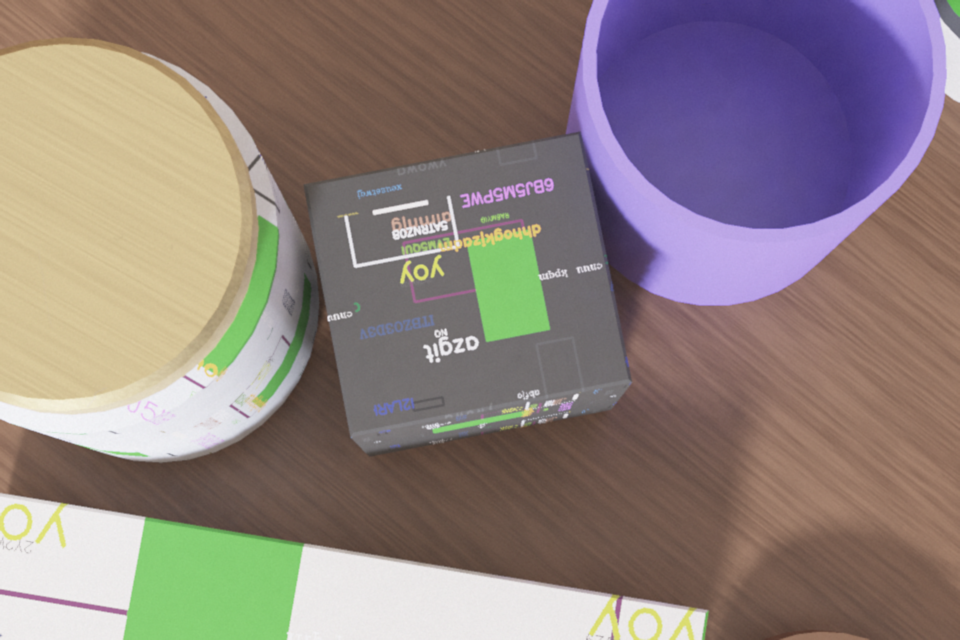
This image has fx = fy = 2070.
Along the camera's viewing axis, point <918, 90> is 47.0 cm out.
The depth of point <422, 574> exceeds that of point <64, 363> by 9.5 cm.
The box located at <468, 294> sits 47.3 cm from the camera.
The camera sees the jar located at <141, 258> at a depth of 41.7 cm.
